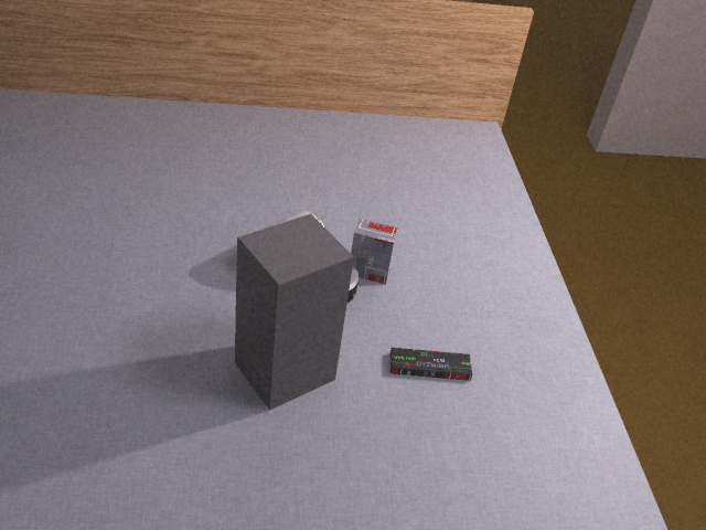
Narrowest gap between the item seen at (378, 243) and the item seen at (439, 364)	6 in
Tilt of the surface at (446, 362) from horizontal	0°
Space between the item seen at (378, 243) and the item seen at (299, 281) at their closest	6 in
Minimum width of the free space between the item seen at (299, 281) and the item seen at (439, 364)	3 in
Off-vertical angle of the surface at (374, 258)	0°
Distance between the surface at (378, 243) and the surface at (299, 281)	12 in
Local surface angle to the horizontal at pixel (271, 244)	0°
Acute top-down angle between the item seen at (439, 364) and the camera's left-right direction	1°
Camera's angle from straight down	50°
